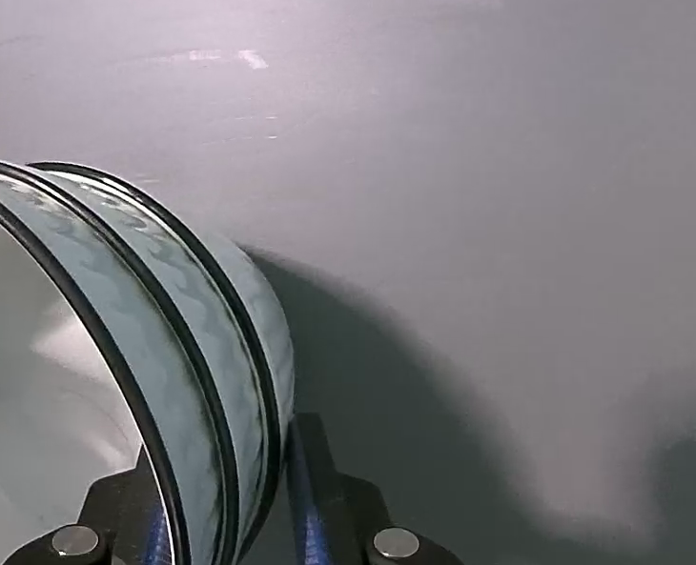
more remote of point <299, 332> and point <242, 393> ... Point <299, 332>.
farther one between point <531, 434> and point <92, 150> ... Point <92, 150>.
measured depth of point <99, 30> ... 18.3 cm.
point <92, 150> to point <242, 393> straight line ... 13.1 cm.
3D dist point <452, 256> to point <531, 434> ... 5.6 cm.
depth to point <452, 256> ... 16.1 cm.
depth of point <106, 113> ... 18.5 cm.
